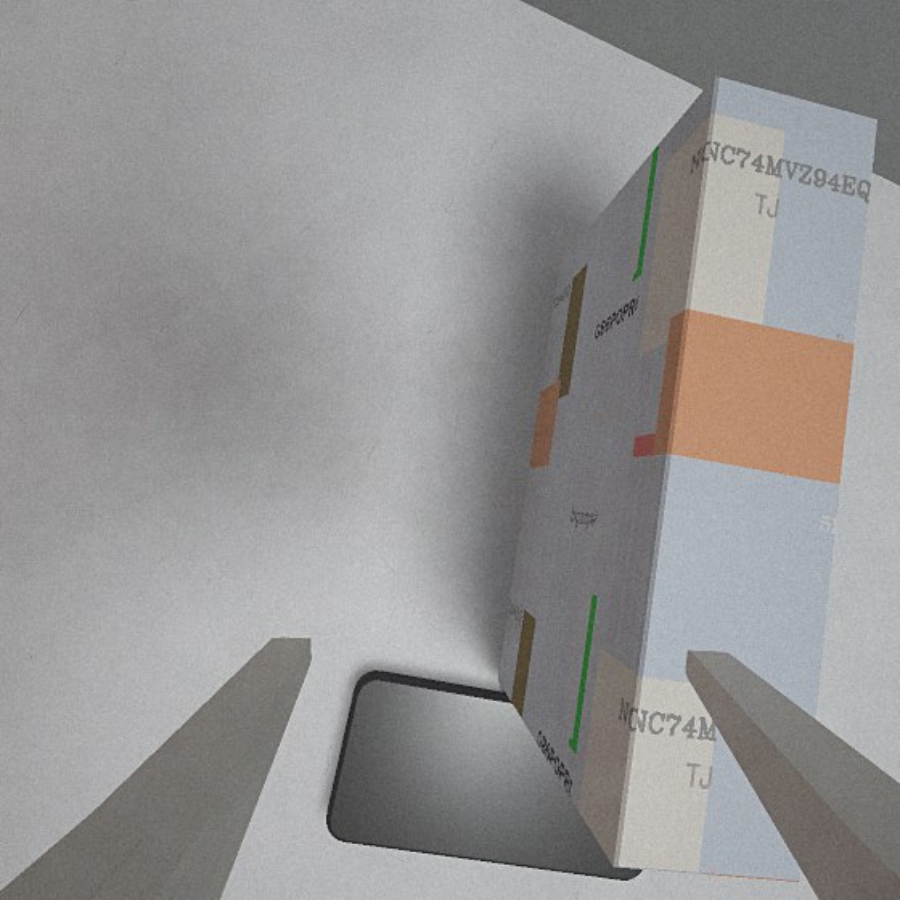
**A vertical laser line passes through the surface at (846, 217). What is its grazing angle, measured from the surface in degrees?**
90°.

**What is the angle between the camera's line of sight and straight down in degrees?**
8°.

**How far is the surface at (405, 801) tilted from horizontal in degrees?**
0°.

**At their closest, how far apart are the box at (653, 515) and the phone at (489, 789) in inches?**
0.2 inches.

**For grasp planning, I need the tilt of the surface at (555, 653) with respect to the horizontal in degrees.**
90°.

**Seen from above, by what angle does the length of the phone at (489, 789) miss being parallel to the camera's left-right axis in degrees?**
12°.

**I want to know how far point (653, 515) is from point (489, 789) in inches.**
6.5 inches.

